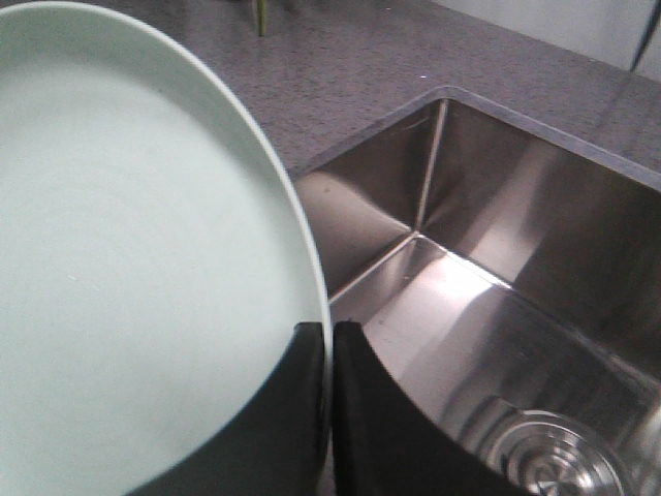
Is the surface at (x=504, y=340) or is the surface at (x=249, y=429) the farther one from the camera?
the surface at (x=504, y=340)
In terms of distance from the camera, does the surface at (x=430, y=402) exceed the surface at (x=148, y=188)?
yes
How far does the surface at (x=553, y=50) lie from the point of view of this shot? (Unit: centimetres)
57.5 cm
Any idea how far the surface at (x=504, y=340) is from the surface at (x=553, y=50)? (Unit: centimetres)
32.5 cm
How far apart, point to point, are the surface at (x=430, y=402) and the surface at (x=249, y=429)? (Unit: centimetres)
44.1 cm
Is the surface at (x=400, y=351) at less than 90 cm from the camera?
yes
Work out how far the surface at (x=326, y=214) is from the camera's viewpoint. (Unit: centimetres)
49.1 cm
